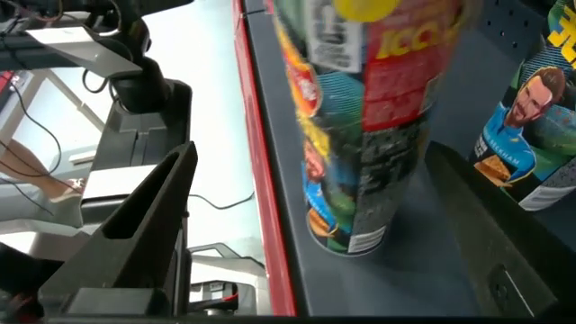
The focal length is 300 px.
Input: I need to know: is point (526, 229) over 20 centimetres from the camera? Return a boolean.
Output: False
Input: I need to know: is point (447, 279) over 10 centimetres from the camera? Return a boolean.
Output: True
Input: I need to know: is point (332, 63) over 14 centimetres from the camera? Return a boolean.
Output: False
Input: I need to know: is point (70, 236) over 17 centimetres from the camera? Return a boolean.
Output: True
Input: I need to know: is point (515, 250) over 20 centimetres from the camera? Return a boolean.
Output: False
